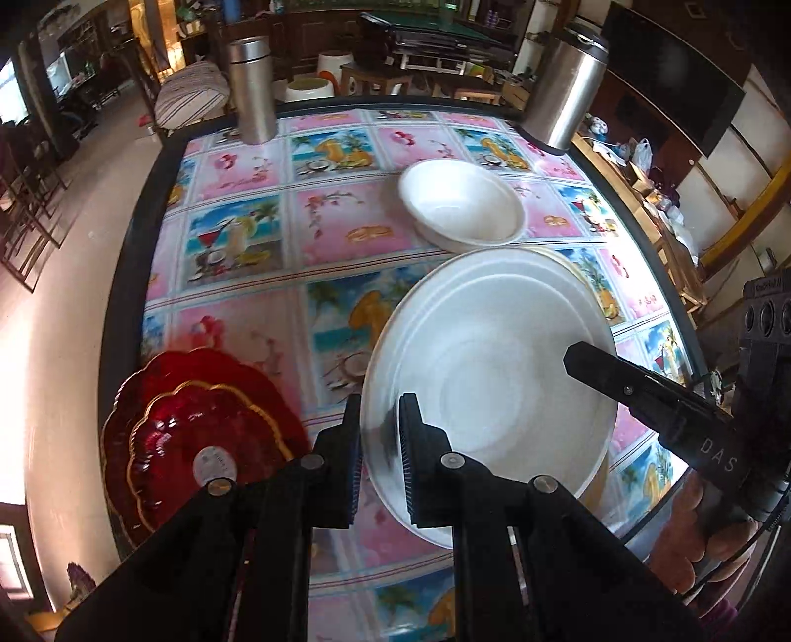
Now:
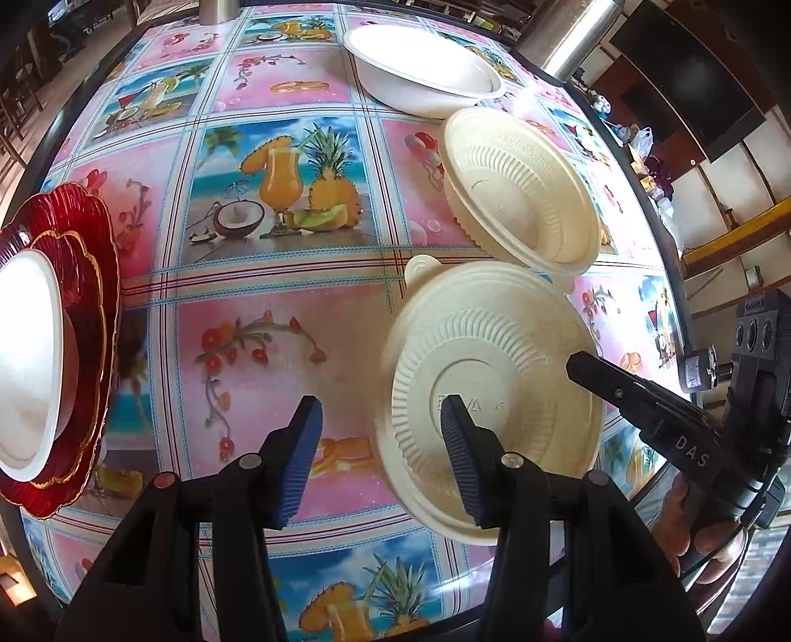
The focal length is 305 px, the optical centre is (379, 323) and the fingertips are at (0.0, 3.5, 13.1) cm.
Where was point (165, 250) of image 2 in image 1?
[311, 394]
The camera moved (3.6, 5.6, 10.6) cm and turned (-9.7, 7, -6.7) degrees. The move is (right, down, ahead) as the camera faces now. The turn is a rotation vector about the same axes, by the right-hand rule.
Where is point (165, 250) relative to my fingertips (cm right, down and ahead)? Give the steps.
Same point in image 1: (311, 394)
Lens distortion: too large to triangulate
Depth by eye ≈ 15.3 cm
Right of the camera ≈ -13.5 cm
Down from the camera ≈ -4.6 cm
From the fingertips = (right, down, depth) - fingertips = (-13.5, -4.6, 15.3) - (0.0, 3.5, 13.1) = (-13.5, -8.1, 2.2) cm
If I closed now, would that point be between the fingertips? no
